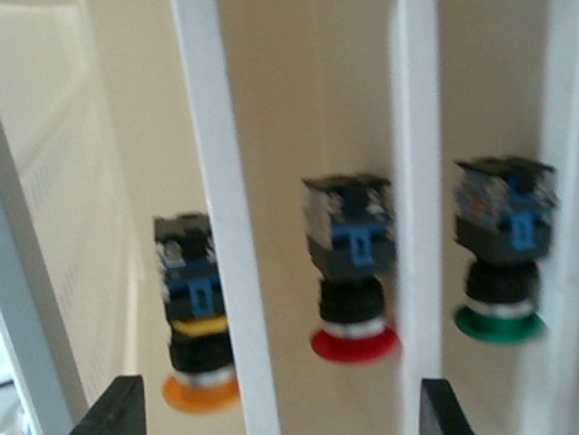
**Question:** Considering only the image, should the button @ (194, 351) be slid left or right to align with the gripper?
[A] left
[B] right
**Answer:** B

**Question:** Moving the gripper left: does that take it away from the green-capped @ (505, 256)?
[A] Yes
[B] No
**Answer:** A

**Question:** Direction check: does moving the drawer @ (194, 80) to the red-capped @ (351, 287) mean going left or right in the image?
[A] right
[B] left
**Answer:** A

